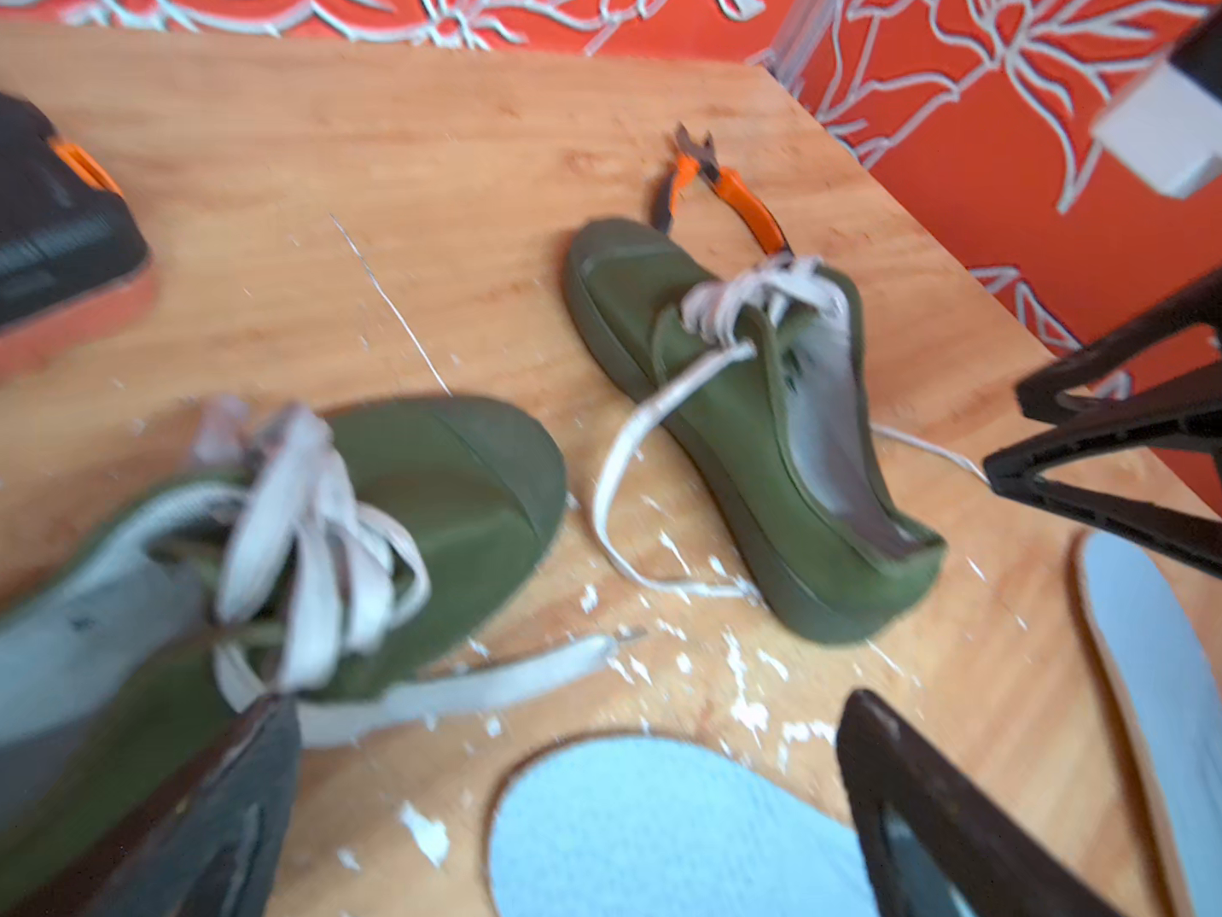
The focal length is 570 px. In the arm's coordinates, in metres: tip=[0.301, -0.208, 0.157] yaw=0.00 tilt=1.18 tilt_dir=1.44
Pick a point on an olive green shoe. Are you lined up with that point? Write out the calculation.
Olive green shoe: pixel (735, 359)
Going straight down, the gripper lands at: (443, 814)
Gap right in the image ≈ 0.102 m
Gap up in the image ≈ 0.160 m
Image right, in the arm's axes = (cos(yaw), sin(yaw)) = (cos(0.00), sin(0.00)) = (1.000, 0.000)
Image up, in the arm's axes = (-sin(yaw), cos(yaw)) = (0.000, 1.000)
Move = gap right × image right + gap up × image up = 0.102 × (1.000, 0.000) + 0.160 × (0.000, 1.000) = (0.102, 0.160) m
Goal = tip + move = (0.301, -0.208) + (0.102, 0.160) = (0.403, -0.048) m
Distance to move = √(0.102² + 0.160²) = 0.190 m
Lined up (within 0.02 m)? 0.190 ≥ 0.02, so no
